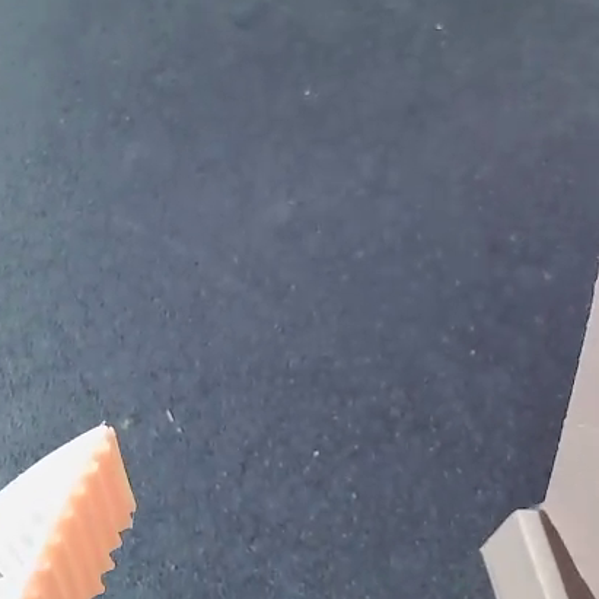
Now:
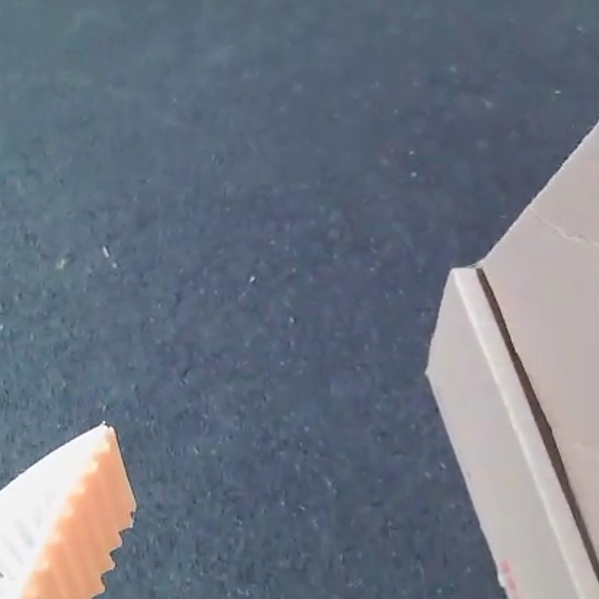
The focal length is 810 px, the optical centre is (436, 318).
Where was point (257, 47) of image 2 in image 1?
[317, 204]
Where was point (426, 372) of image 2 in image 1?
[480, 549]
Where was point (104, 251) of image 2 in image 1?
[168, 414]
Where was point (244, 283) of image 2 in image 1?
[308, 457]
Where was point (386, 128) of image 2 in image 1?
[447, 301]
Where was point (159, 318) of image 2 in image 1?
[225, 487]
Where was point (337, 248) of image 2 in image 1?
[398, 426]
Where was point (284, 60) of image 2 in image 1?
[345, 221]
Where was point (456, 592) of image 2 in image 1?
out of view
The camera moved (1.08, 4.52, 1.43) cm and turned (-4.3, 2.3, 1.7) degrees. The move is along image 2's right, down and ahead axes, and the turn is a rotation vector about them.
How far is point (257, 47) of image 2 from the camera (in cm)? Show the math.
Match in image 1: (317, 204)
Lens distortion: too large to triangulate
Depth by eye ≈ 33.5 cm
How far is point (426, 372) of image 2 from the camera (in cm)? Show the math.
Match in image 1: (480, 549)
Lens distortion: too large to triangulate
Depth by eye ≈ 28.1 cm
